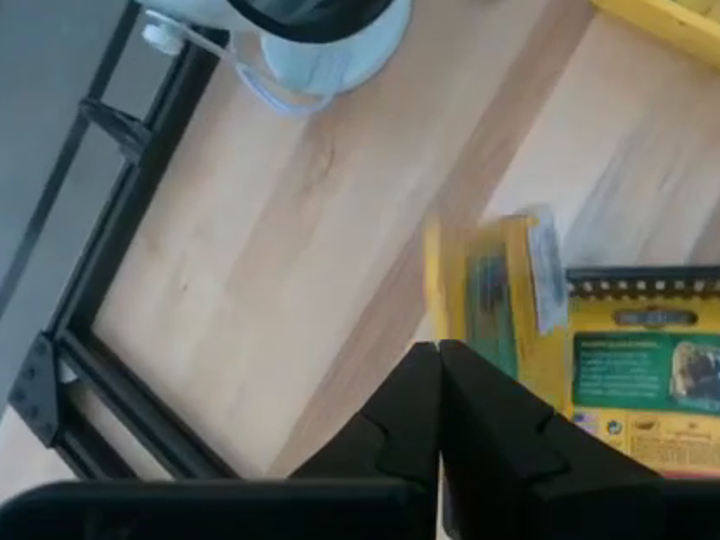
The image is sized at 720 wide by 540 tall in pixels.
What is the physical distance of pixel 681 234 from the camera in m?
0.247

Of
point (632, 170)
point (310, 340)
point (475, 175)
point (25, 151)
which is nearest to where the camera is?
point (632, 170)

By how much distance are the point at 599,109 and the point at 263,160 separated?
20.6cm

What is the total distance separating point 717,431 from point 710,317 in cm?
4.5

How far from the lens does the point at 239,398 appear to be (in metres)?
0.357

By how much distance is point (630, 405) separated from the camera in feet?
0.678

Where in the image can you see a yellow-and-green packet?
(497, 303)

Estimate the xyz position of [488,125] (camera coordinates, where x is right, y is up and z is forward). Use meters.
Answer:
(0.069, 0.078, 0.298)

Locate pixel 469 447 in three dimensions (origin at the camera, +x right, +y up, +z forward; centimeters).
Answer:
(1.5, -2.5, 7.8)

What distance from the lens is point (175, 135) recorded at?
0.403m

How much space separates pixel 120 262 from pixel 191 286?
2.84 inches

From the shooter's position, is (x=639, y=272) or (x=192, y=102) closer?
(x=639, y=272)

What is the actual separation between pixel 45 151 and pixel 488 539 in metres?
2.218

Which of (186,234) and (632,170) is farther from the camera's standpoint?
(186,234)

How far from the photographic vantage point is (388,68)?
33.1 cm

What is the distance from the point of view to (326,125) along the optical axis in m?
0.348

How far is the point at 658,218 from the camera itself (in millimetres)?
253

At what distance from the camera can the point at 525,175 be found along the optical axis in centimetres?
28.5
